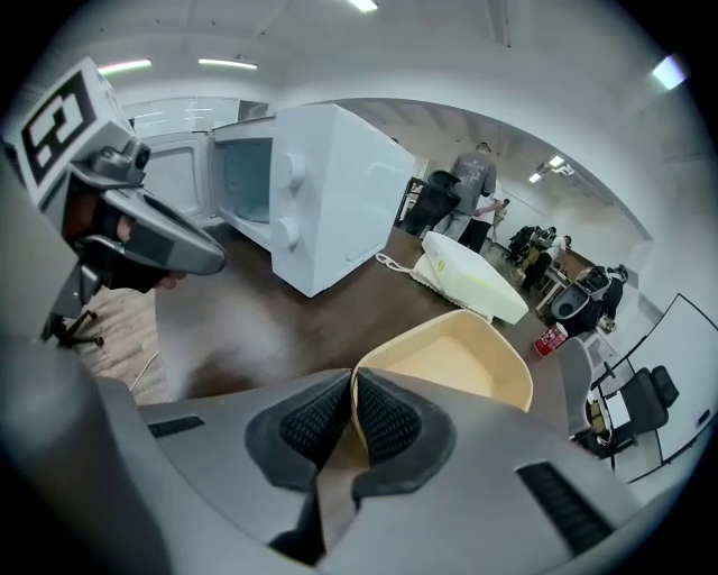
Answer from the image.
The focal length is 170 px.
<question>How much further from the camera does the point at (427, 267) appear to be than the point at (331, 165) in centimeters?</question>
<answer>Something like 29.2 cm.</answer>
<question>Depth of the point at (276, 320) from the viewer in centimeters?</question>
<answer>The point at (276, 320) sits about 21.4 cm away.</answer>
<question>Can you tell me whether the point at (302, 344) or the point at (272, 293) is closer to the camera?</question>
<answer>The point at (302, 344) is nearer the lens.</answer>
<question>Can you estimate how far the point at (331, 165) is from the point at (388, 330) in centimeters?</question>
<answer>My estimate is 22.9 cm.</answer>
<question>Please verify whether the lens is less than 11 cm from the point at (350, 341).</question>
<answer>No.</answer>
<question>Not the pixel distance, the real one: how far is the point at (350, 341) from the point at (302, 344) in centimeters?</question>
<answer>Just about 6.3 cm.</answer>
<question>what is distance between the point at (276, 320) and the point at (272, 293)
Report lengths in centimeters.</question>
<answer>About 5.4 cm apart.</answer>
<question>Where along the depth axis is the point at (388, 330), counting from the camera in centimeters?</question>
<answer>The point at (388, 330) sits about 25.4 cm away.</answer>
